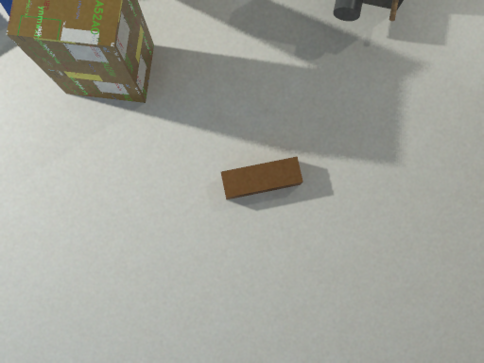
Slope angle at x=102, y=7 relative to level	0 deg
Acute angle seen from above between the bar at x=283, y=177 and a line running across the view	12 deg
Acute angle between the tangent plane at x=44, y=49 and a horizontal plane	90 deg
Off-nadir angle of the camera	9 deg
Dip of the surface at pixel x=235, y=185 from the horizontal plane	0 deg
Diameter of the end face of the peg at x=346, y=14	0.033 m
